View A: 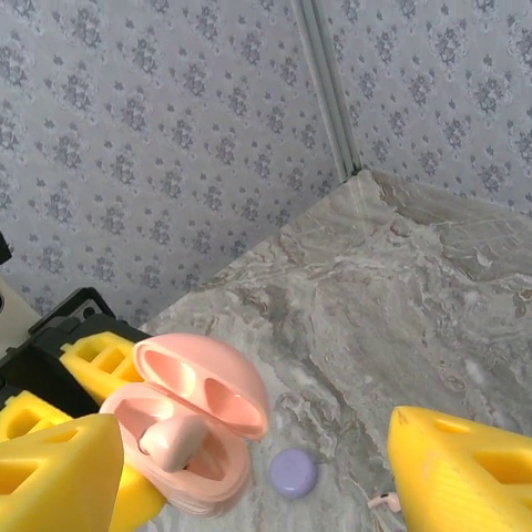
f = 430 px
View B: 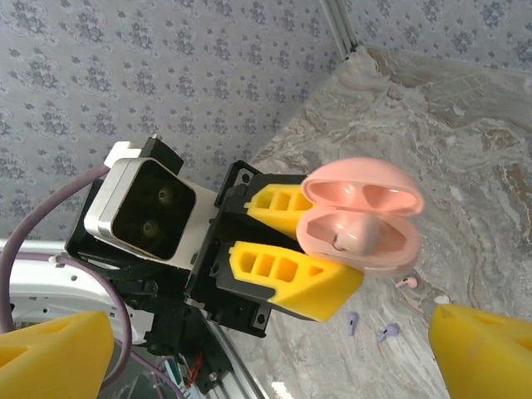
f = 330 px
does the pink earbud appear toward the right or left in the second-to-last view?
Left
